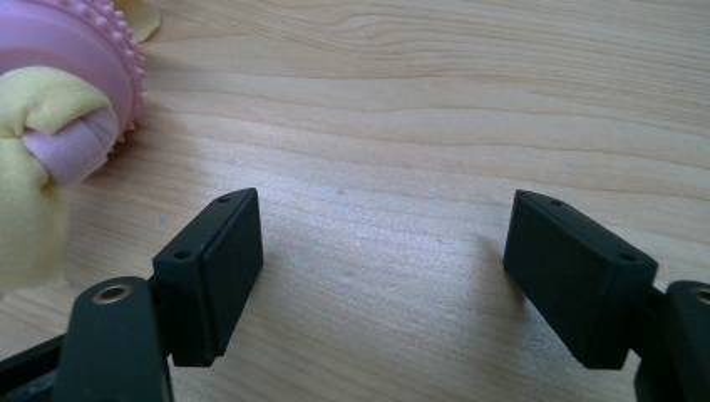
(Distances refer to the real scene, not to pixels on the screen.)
The Euclidean distance from pixel (97, 173) to pixel (417, 143) measures 10.5 cm.
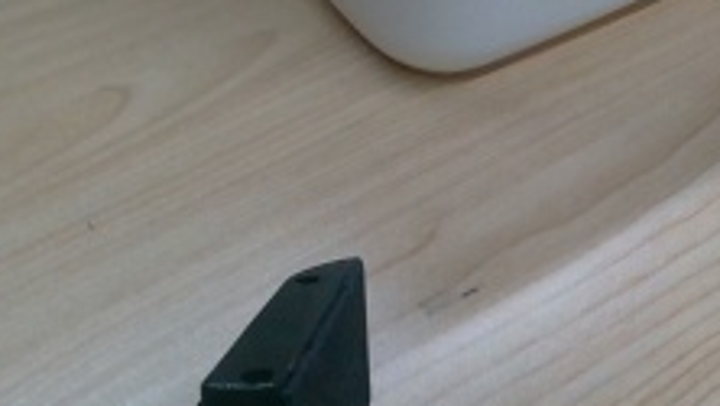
The Euclidean distance from pixel (540, 238) to pixel (72, 238) measures 12.9 cm.
